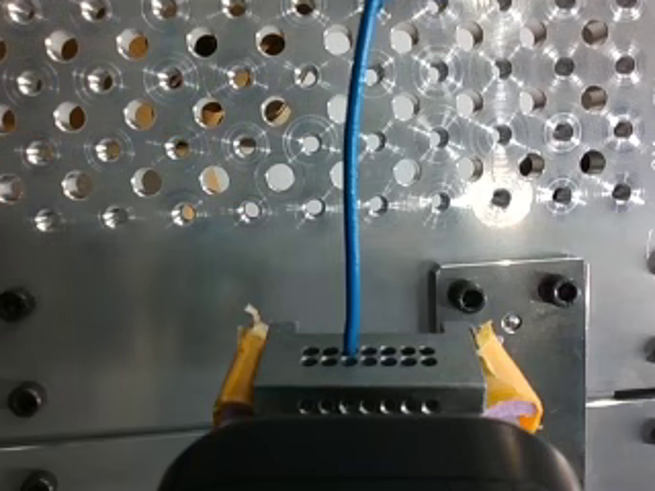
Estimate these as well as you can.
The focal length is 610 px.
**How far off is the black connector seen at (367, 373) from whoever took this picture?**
107 mm

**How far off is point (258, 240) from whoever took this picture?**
194 mm

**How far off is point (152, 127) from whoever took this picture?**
189 mm

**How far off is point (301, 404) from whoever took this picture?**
105 mm

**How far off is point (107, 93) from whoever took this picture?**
187 mm

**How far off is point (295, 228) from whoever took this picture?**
194 mm

